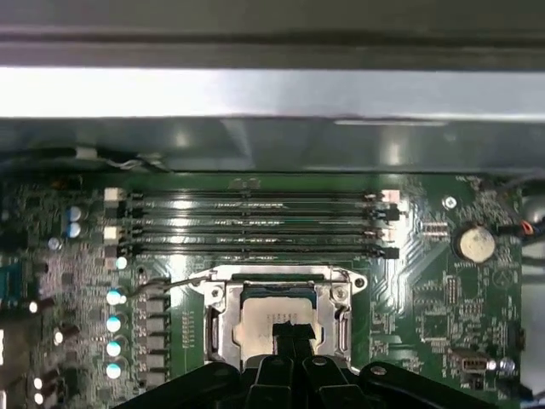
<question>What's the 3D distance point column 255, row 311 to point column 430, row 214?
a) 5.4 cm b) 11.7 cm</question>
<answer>b</answer>
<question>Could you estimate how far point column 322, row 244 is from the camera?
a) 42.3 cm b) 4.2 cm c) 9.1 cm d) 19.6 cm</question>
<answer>d</answer>
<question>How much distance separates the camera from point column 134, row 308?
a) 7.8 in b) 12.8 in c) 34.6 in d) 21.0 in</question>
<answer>a</answer>
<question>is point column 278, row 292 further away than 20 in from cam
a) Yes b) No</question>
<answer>b</answer>
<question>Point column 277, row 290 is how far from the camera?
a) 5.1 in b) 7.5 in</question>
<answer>b</answer>
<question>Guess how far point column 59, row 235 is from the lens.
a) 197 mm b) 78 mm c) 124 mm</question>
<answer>a</answer>
